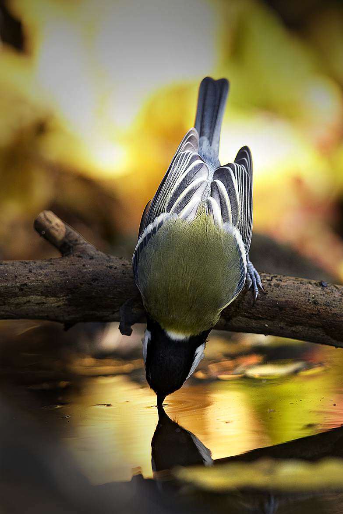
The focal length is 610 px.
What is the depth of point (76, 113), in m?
0.347
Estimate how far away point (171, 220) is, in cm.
24.0
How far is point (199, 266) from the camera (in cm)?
22.7
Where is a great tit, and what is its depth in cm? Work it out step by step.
Position in the image: (194, 246)
Opposite edges: (160, 403), (225, 79)
Apparent size = sqrt((225 - 160)**2 + (403 - 79)**2) = 330 px
True size ~ 12.8 cm
Depth = focal length * true size / apparent size = 610 * 12.8 / 330 = 23.7 cm
